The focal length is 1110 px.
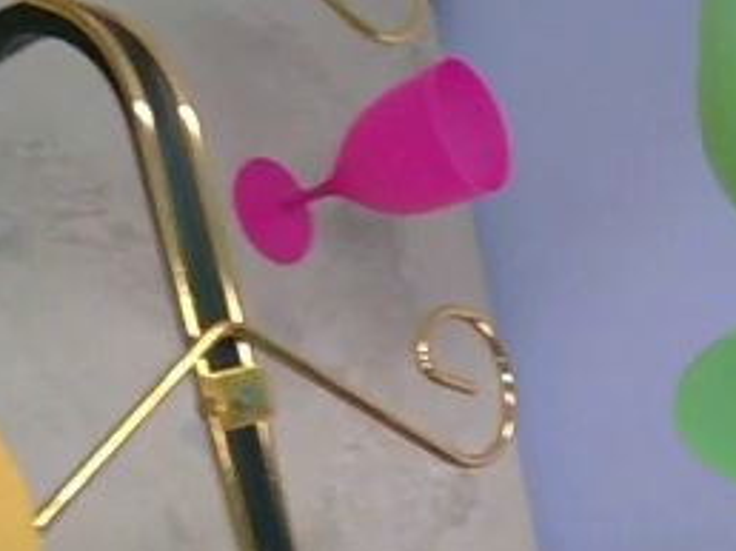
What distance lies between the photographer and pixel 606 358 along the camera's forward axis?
0.94m

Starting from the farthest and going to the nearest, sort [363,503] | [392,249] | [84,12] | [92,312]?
[392,249]
[363,503]
[92,312]
[84,12]

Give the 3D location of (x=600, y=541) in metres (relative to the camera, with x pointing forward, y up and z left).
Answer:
(0.923, -0.227, -0.200)

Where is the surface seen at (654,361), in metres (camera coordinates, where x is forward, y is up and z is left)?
(0.911, -0.071, -0.240)

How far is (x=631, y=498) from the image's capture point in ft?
2.99

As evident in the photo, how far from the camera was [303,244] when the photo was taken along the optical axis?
0.79m

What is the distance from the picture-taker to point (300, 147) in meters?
0.82

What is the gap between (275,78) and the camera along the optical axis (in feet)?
2.71

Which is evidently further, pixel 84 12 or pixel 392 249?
pixel 392 249

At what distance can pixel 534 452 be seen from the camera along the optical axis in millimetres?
974

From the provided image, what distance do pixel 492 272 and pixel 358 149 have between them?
352 mm

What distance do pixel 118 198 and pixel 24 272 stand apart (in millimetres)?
88

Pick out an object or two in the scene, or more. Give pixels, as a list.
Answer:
- pink glass [389,161]

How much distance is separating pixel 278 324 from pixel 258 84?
0.17 metres

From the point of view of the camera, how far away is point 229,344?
0.30 metres

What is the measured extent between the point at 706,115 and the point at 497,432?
0.62 m

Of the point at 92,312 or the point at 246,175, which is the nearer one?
the point at 92,312

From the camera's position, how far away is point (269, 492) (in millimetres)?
301
